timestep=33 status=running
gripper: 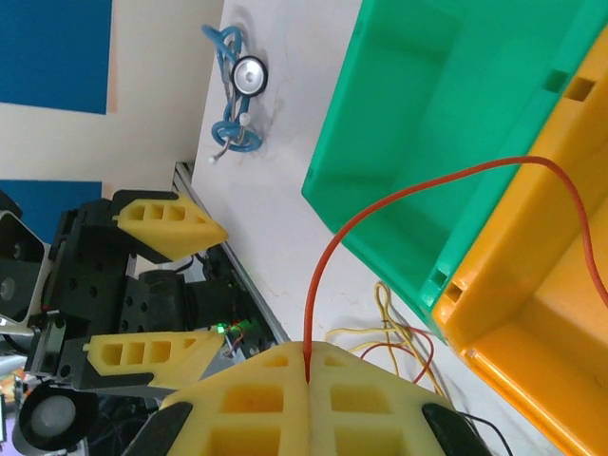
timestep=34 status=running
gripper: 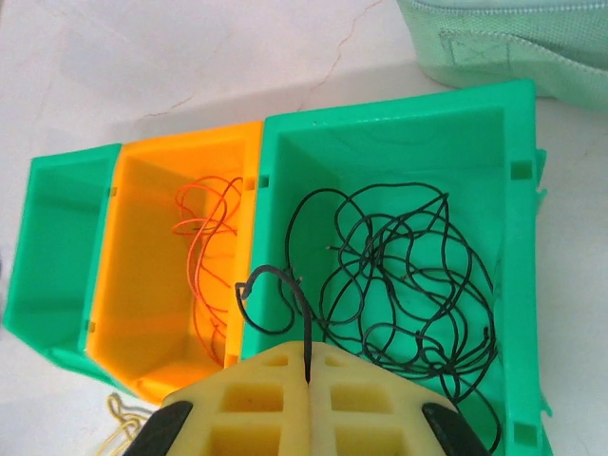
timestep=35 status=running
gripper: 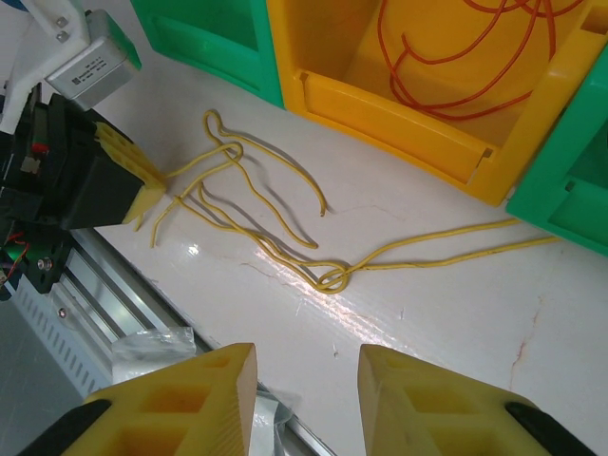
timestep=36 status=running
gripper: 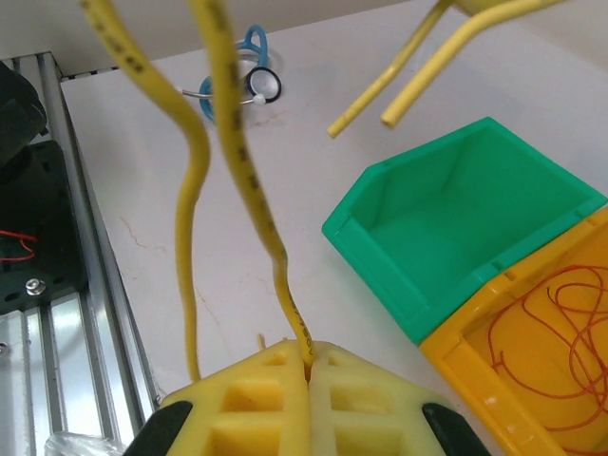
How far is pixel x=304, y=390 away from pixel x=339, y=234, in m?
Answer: The distance is about 0.24 metres.
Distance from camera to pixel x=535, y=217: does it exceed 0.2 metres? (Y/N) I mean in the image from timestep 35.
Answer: N.
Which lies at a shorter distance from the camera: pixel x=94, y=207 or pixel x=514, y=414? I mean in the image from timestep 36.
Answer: The nearer one is pixel x=514, y=414.
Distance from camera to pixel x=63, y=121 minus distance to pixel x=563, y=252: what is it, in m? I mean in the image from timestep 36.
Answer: 0.19 metres, approximately.
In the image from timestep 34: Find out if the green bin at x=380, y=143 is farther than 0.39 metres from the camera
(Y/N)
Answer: N.
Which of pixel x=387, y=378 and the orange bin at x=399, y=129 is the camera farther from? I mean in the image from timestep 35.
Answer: The orange bin at x=399, y=129 is further.
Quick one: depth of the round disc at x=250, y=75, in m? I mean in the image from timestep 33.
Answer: It's about 0.43 metres away.
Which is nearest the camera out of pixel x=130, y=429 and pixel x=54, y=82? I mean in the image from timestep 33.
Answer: Looks like pixel x=54, y=82.
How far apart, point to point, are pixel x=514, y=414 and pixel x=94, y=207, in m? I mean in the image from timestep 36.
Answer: Approximately 0.38 metres.
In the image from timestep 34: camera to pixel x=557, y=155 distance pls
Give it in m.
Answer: About 0.19 metres.
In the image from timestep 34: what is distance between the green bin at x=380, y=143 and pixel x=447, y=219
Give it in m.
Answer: I get 0.06 metres.
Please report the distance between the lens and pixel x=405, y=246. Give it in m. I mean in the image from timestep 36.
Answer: Pixel x=405, y=246 sits about 0.34 metres away.
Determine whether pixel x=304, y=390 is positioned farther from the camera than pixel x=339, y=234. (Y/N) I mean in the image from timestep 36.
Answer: N.
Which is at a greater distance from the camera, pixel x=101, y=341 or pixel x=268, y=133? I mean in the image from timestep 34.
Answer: My answer is pixel x=101, y=341.
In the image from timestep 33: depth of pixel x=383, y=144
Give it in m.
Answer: The depth is 0.26 metres.
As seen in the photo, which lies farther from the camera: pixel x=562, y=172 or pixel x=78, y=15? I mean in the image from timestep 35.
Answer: Pixel x=78, y=15 is the more distant one.
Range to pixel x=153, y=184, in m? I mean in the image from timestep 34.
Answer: The depth is 0.26 metres.
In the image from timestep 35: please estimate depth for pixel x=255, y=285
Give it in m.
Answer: 0.26 metres, roughly.
